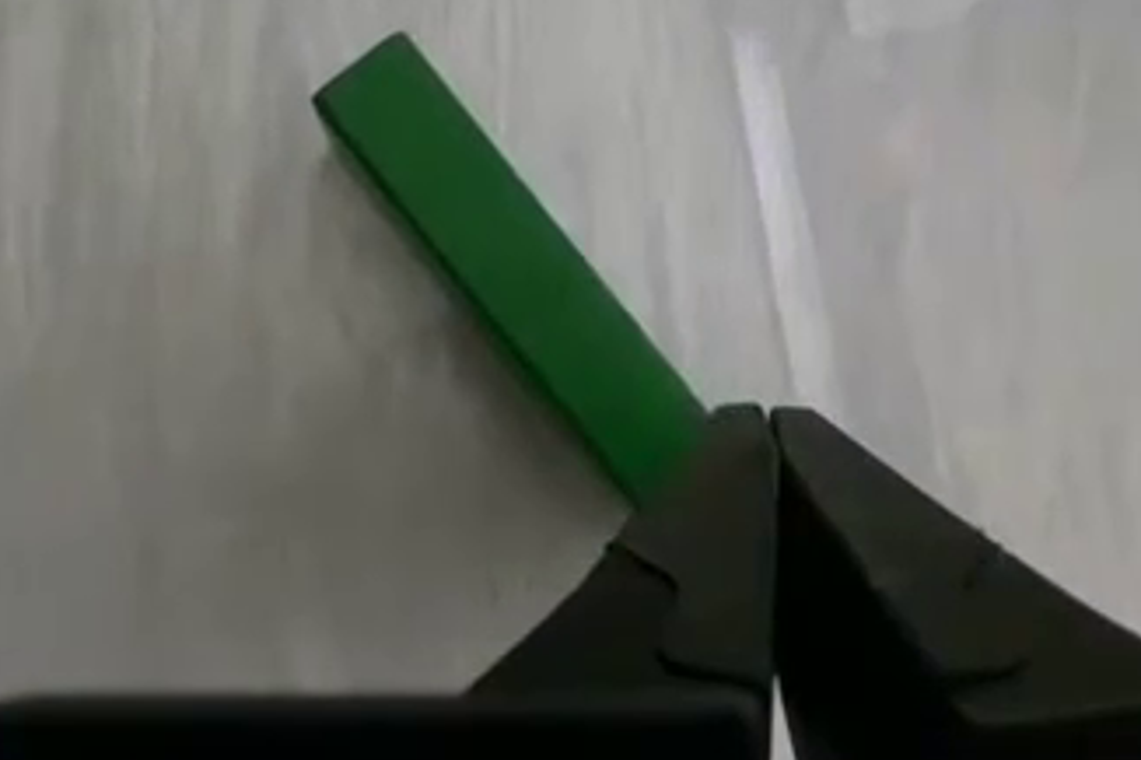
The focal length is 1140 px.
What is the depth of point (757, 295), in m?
0.169
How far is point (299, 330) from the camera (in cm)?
15.9
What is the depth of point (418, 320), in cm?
16.1
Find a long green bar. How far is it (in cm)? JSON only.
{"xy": [502, 271], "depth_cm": 14.7}
